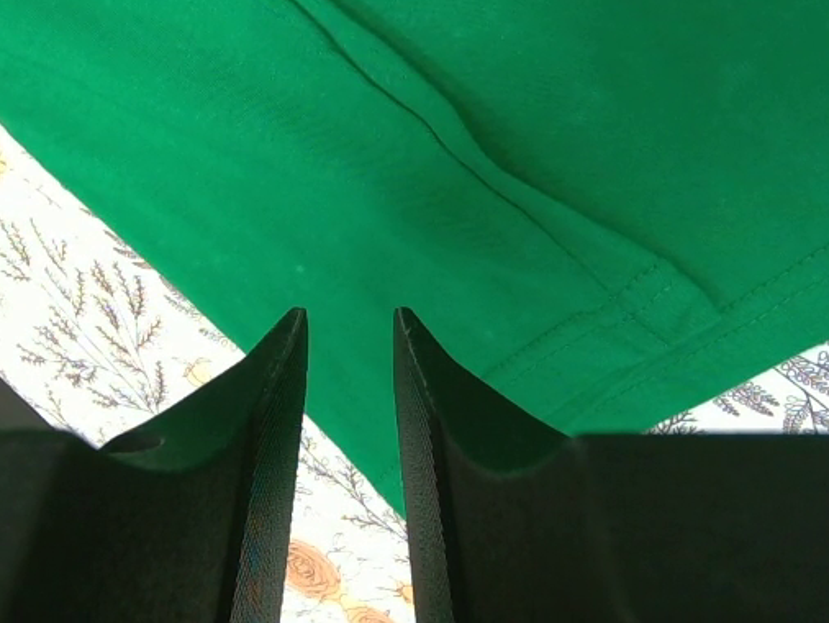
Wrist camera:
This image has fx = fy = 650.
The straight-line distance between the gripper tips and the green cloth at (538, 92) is 7 centimetres.
